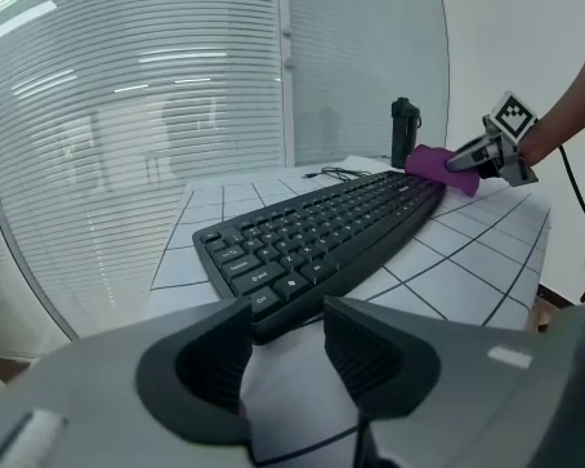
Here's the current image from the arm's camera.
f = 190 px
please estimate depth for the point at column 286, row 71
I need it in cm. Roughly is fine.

47

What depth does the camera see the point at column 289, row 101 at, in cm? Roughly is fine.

52

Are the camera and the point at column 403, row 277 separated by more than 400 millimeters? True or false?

False

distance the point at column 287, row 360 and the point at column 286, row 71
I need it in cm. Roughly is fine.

67

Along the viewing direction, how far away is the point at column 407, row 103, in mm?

447

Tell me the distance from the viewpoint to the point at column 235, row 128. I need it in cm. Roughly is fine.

51

